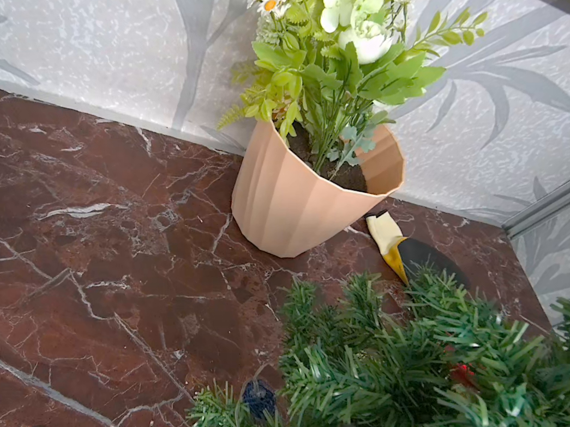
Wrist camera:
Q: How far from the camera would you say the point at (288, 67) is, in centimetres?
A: About 39 cm from the camera.
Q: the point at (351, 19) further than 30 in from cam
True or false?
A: false
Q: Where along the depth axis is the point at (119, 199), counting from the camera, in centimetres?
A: Somewhere near 50 cm.
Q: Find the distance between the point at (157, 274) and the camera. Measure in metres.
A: Estimated at 0.47 m.
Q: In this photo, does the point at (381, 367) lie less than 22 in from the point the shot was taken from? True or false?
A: true
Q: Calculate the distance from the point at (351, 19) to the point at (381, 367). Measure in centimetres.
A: It's about 29 cm.
